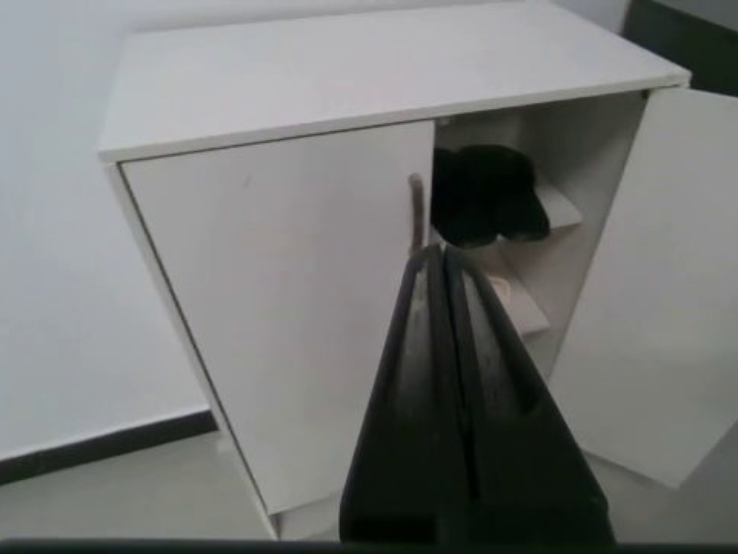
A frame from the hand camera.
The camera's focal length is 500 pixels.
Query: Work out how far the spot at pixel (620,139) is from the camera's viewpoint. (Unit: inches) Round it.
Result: Around 21 inches.
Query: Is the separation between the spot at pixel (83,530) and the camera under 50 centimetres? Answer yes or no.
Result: No.
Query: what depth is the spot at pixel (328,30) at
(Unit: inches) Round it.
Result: Around 21 inches.
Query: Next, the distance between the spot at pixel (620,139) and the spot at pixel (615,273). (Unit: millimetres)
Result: Around 162 millimetres.
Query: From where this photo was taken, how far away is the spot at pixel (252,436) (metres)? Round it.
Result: Around 0.62 metres.
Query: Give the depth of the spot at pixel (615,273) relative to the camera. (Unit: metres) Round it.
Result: Around 0.60 metres.
